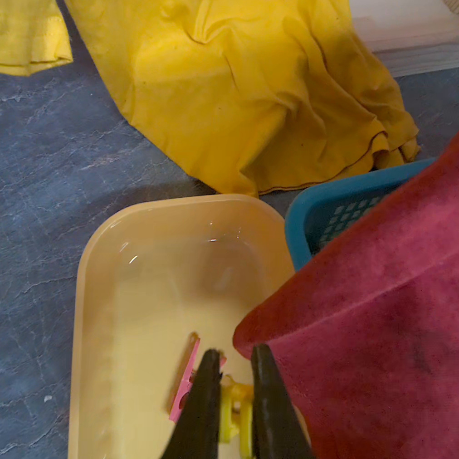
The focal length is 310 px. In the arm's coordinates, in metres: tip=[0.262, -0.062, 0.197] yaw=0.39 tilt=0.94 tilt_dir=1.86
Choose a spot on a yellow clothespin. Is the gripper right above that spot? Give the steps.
Yellow clothespin: at (236, 411)
Where the gripper would land: (210, 356)
Offset right in the picture: about -0.002 m
Offset up in the picture: about -0.010 m
Picture right, in the arm's axes = (cos(yaw), sin(yaw)) = (cos(0.39), sin(0.39)) = (0.925, 0.380)
Picture up, in the arm's axes = (-sin(yaw), cos(yaw)) = (-0.380, 0.925)
Move = offset right * picture right + offset up * picture up = -0.002 * (0.925, 0.380) + (-0.010) * (-0.380, 0.925) = (0.002, -0.010) m
Target = tip + move = (0.262, -0.062) + (0.002, -0.010) = (0.264, -0.072) m
Length of the move = sqrt(0.002^2 + (-0.010)^2) = 0.010 m
Lined up (within 0.02 m)? 0.010 < 0.02, so yes
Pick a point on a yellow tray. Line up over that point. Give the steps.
Yellow tray: at (106, 296)
Where the gripper would land: (210, 356)
Offset right in the picture: about -0.087 m
Offset up in the picture: about 0.042 m
Picture right, in the arm's axes = (cos(yaw), sin(yaw)) = (cos(0.39), sin(0.39)) = (0.925, 0.380)
Picture up, in the arm's axes = (-sin(yaw), cos(yaw)) = (-0.380, 0.925)
Move = offset right * picture right + offset up * picture up = -0.087 * (0.925, 0.380) + 0.042 * (-0.380, 0.925) = (-0.096, 0.006) m
Target = tip + move = (0.262, -0.062) + (-0.096, 0.006) = (0.166, -0.056) m
Length of the move = sqrt((-0.096)^2 + 0.006^2) = 0.096 m
Lined up to begin with (within 0.02 m)? 0.096 >= 0.02, so no
